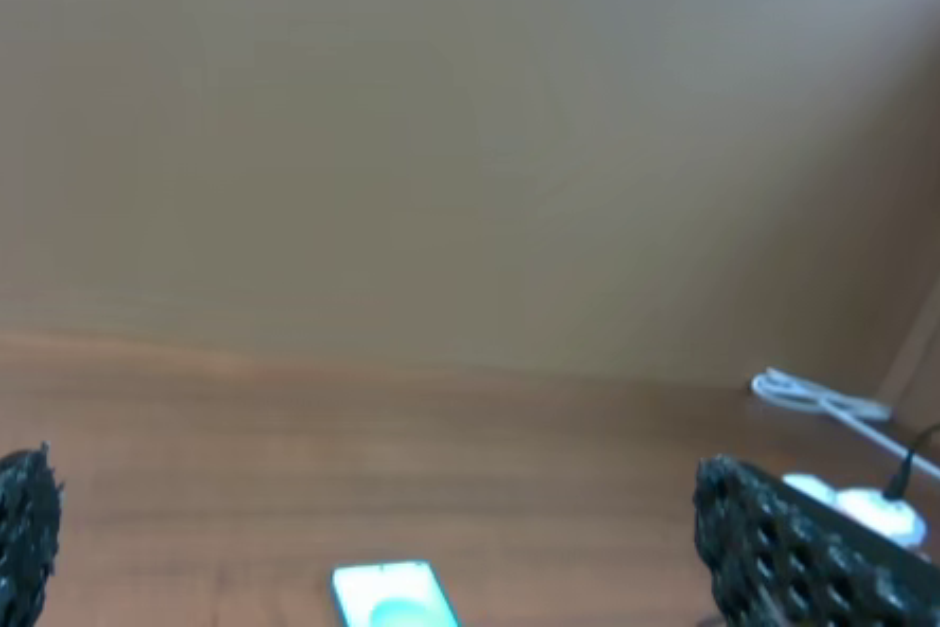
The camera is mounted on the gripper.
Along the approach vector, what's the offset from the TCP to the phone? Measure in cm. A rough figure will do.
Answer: 21 cm
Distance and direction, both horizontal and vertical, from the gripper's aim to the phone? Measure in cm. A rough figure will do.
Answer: right by 0 cm, down by 30 cm
